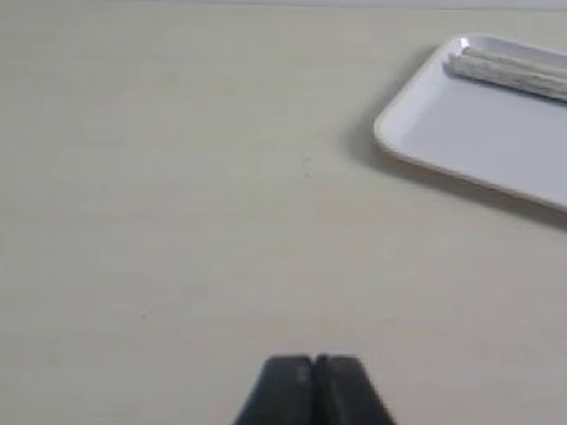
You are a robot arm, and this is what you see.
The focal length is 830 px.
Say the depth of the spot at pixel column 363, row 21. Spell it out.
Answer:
sixty-five centimetres
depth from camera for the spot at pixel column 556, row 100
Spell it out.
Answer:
fifty-six centimetres
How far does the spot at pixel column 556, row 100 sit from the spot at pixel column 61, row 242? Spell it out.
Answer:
thirty-four centimetres
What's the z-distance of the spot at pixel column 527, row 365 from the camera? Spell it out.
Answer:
thirty-six centimetres
